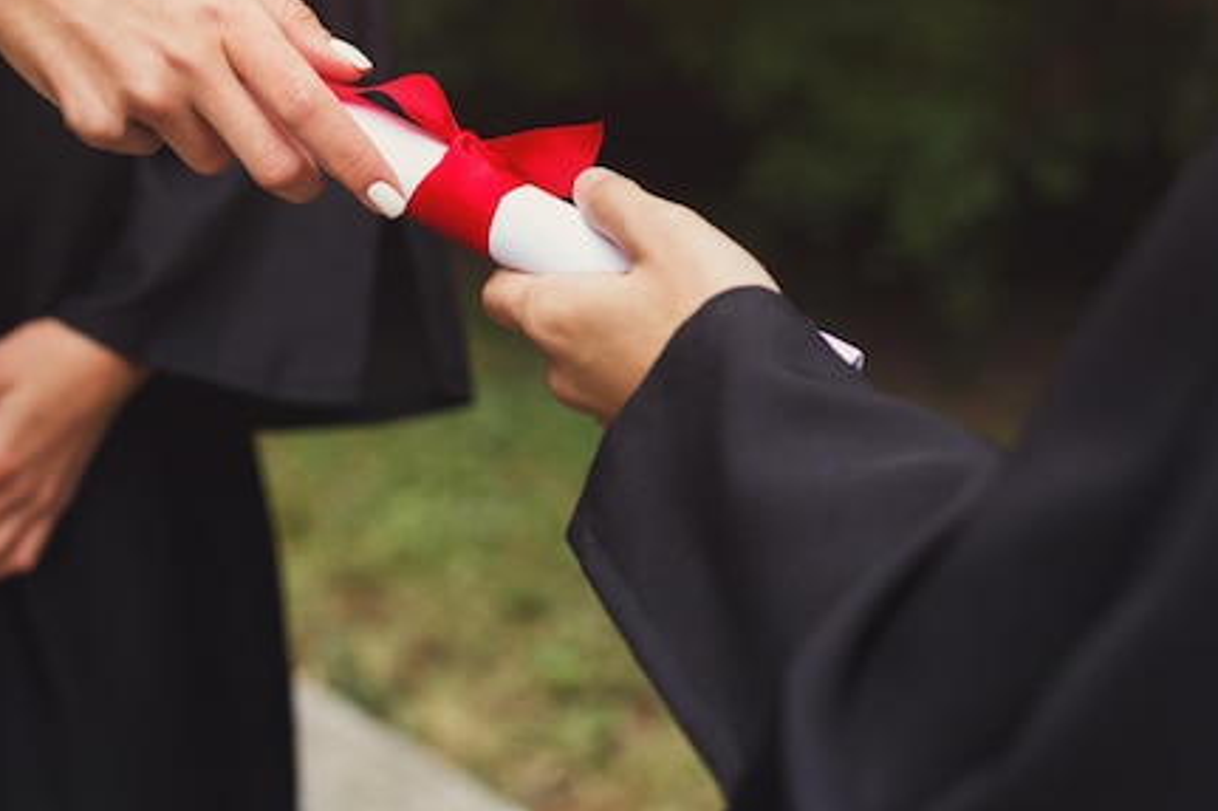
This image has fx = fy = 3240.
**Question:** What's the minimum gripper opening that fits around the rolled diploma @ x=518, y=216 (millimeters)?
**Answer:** roughly 29 mm

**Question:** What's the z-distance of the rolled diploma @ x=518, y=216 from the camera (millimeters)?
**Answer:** roughly 1133 mm

